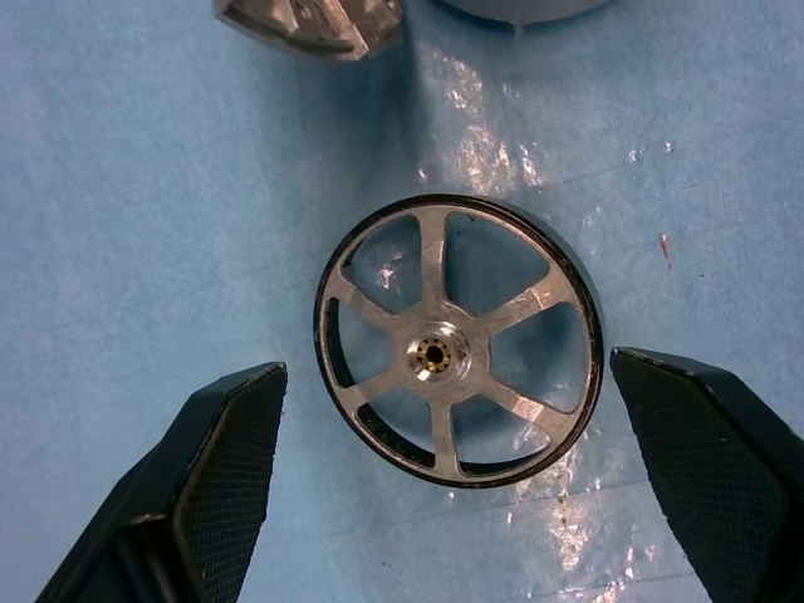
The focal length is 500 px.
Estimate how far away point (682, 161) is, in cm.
14.0
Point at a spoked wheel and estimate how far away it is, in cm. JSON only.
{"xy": [440, 342], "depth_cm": 13.3}
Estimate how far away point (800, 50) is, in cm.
13.1
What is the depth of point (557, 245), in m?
0.124
